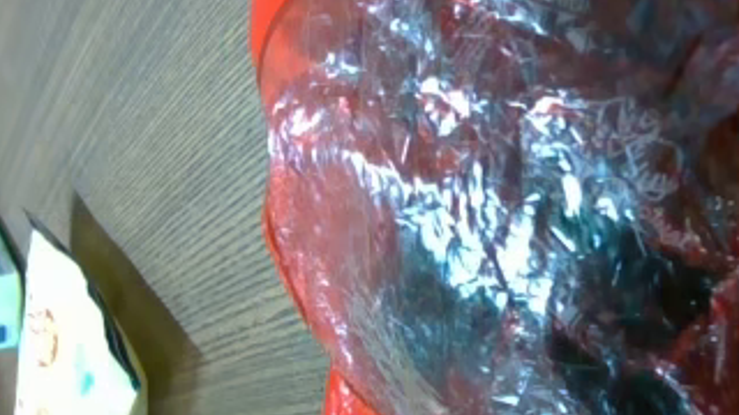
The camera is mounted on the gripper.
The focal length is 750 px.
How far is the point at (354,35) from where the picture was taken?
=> around 9.9 cm
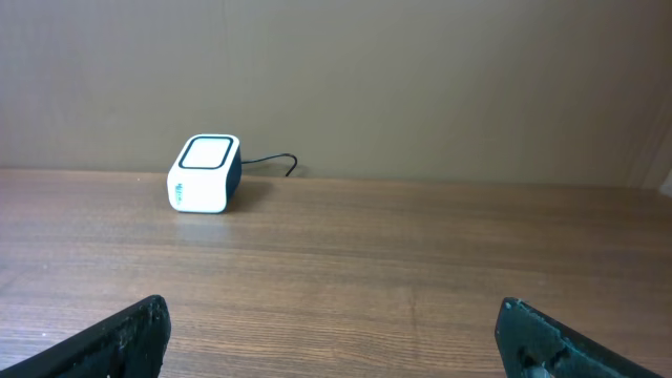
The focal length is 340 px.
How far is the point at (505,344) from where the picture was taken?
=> around 9.1 cm
